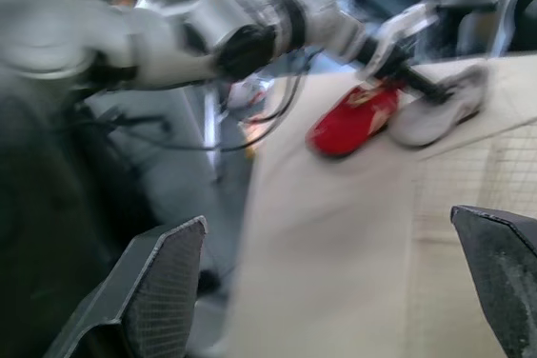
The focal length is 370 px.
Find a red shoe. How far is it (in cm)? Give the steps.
Pixel: (363, 113)
Edges: (320, 153), (389, 88)
Span in the image = √((389 − 320)² + (153 − 88)²) = 95 px
Actual span ≈ 13.4 cm
Distance from the camera = focal length × actual span ÷ span in the image = 370 × 13.4 ÷ 95 = 52.2 cm
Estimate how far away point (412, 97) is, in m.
0.558
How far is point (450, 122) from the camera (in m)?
0.499
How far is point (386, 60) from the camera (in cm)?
47.9
